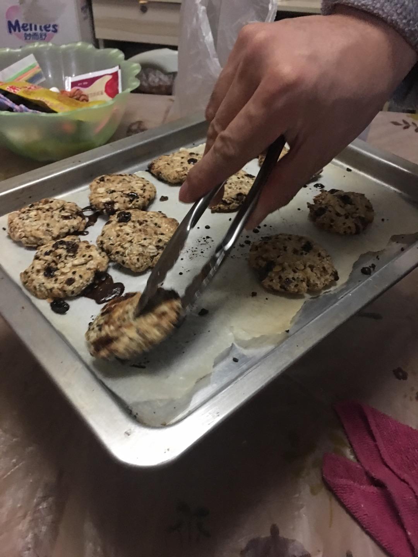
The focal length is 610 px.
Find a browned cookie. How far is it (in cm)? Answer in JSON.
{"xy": [131, 327], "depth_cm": 39.6}
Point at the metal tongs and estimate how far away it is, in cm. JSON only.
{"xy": [222, 245], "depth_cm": 40.1}
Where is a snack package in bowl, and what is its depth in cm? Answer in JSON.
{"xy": [97, 83], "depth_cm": 65.0}
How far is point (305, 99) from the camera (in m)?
0.336
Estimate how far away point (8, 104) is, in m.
0.573
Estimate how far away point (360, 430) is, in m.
0.433
